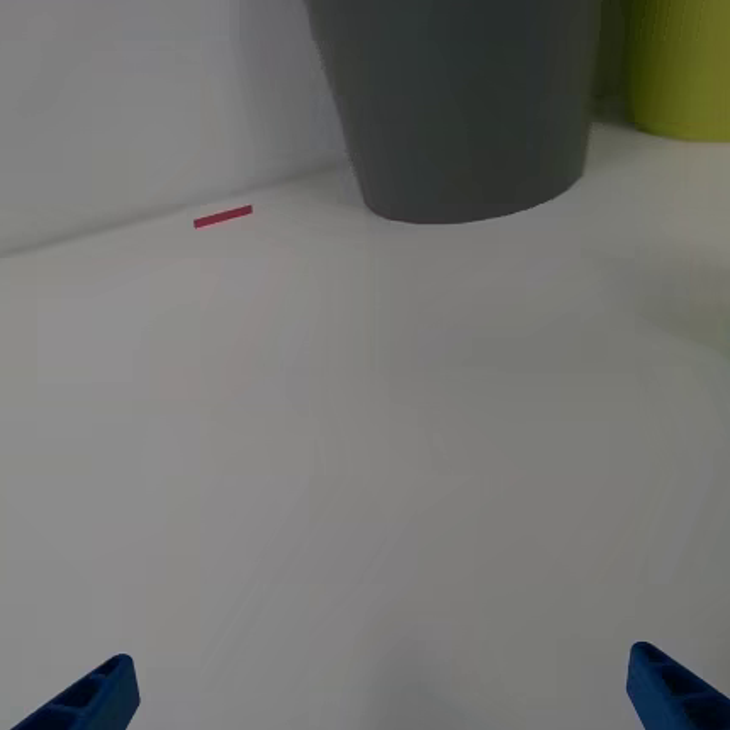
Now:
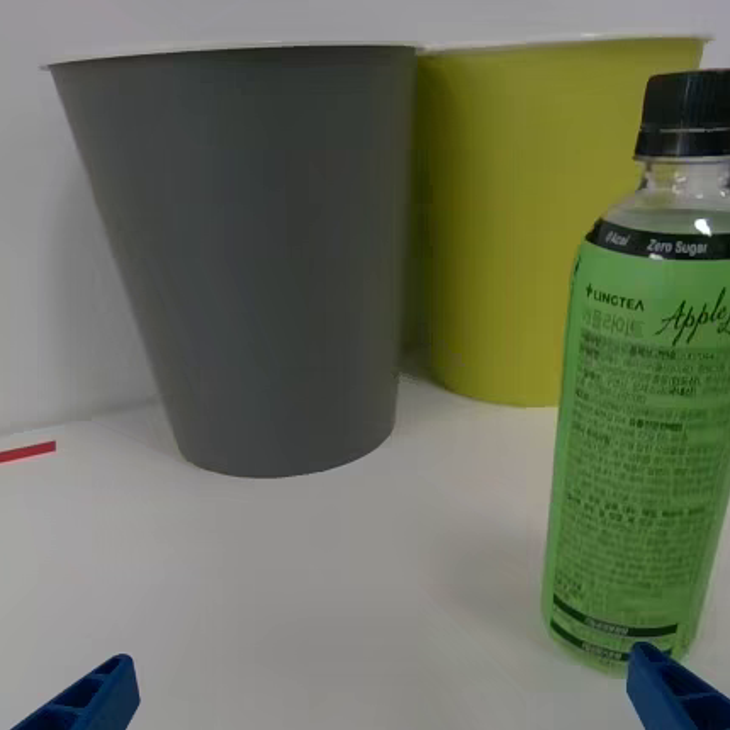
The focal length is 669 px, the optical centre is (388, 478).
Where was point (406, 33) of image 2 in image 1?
out of view
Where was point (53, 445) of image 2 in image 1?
[250, 209]
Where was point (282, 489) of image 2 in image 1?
[466, 233]
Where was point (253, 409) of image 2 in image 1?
[439, 146]
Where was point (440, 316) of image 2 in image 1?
[644, 38]
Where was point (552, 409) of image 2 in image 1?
out of view
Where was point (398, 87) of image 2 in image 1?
out of view
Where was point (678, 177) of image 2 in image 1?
out of view
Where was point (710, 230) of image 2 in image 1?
out of view
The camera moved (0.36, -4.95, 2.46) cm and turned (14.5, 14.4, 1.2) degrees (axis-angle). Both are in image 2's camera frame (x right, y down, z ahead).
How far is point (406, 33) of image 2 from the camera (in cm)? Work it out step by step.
Same point in image 1: out of view, so can't triangulate
Depth by eye ≈ 49.7 cm
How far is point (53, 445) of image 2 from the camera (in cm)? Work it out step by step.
Same point in image 1: (250, 209)
Lens distortion: small
Without the rotation = (250, 209) rotated by (-14.5, -14.4, -1.2) degrees = (73, 382)
Disparity in y = 382 - 445 = -63 px
Pixels from centre = 382 - 478 = -96 px
Depth = (focal length * move down - pixels from centre * move ahead) / disparity = (669 * (-4.95) - (-96) * 2.46) / (-63) = (-3311.55 - (-236.16)) / (-63) = -3075.39 / (-63) = 48.8 cm
